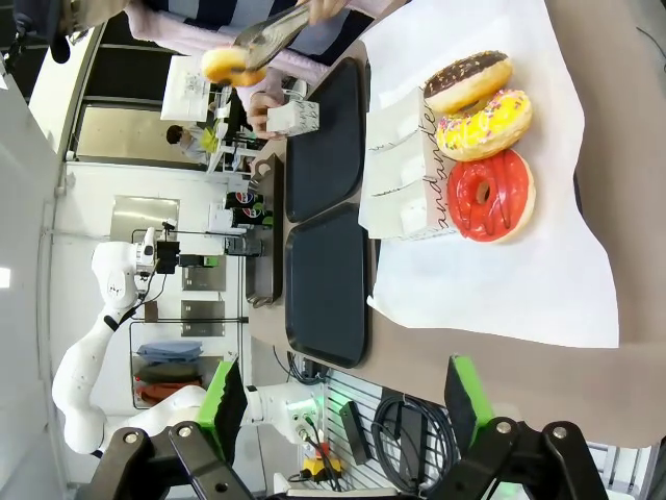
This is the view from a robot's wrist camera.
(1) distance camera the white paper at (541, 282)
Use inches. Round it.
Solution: About 11 inches.
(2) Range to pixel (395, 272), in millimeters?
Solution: It's 444 millimeters away.
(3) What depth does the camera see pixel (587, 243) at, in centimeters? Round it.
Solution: I'd estimate 23 centimeters.
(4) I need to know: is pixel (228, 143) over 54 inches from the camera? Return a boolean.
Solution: True
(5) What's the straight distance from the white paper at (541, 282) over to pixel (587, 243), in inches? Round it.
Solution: Roughly 2 inches.
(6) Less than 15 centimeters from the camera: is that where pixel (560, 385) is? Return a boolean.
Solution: False
